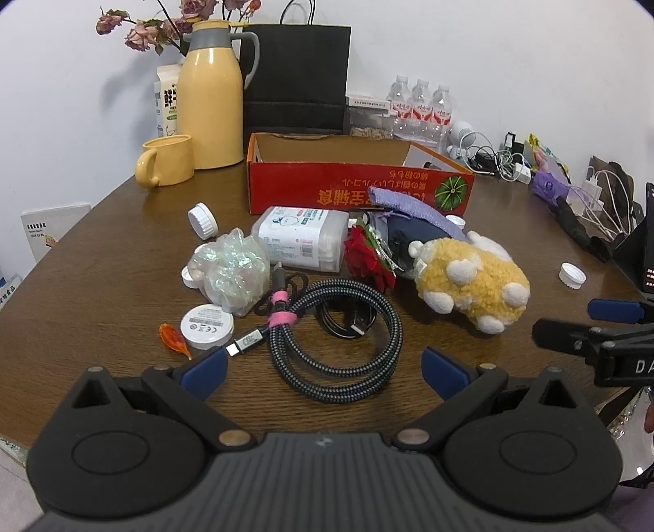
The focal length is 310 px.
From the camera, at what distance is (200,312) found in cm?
21.8

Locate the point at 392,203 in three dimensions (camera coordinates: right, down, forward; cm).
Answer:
(6.6, -7.0, 29.5)

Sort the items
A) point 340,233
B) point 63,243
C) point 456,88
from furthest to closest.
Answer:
point 456,88 → point 63,243 → point 340,233

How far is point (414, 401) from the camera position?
0.181m

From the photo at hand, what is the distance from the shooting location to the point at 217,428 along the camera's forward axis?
2.43 inches

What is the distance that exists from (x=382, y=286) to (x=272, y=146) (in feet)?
1.332

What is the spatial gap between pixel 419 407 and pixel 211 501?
16.6 cm

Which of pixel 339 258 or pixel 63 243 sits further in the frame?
pixel 63 243

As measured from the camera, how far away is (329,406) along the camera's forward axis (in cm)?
17.5

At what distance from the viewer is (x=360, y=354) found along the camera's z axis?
0.210 m

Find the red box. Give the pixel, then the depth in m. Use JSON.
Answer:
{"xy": [360, 192], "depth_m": 0.389}

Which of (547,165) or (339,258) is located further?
(547,165)

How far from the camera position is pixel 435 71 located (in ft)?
2.251

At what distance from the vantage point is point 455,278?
8.04 inches

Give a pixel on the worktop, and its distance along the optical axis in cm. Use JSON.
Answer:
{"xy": [102, 286], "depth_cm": 24.4}

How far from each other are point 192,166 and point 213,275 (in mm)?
395

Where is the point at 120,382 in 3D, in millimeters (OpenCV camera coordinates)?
(-68, 36, 80)

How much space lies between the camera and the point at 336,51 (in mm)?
560

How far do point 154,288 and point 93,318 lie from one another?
0.067m
